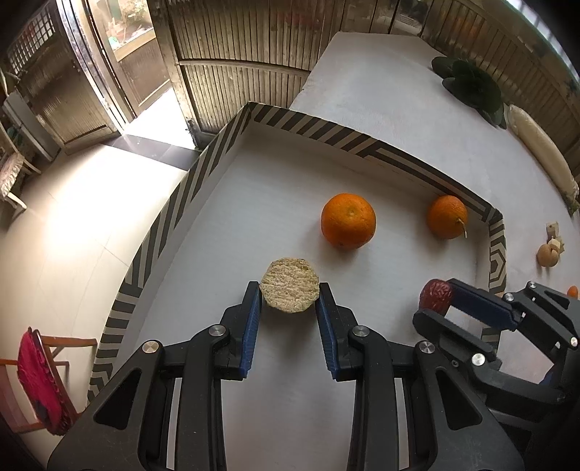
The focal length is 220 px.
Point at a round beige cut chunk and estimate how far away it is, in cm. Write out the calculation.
Position in the image: (289, 287)
Edge pixels: (260, 285), (318, 285)
Span in the image = 318 − 260 = 58 px
Real span ≈ 3.0 cm
Distance from the camera = focal length × real span ÷ span in the image = 220 × 3.0 ÷ 58 = 11.4 cm
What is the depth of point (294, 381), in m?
0.112
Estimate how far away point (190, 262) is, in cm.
13.4
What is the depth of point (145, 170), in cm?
110.9
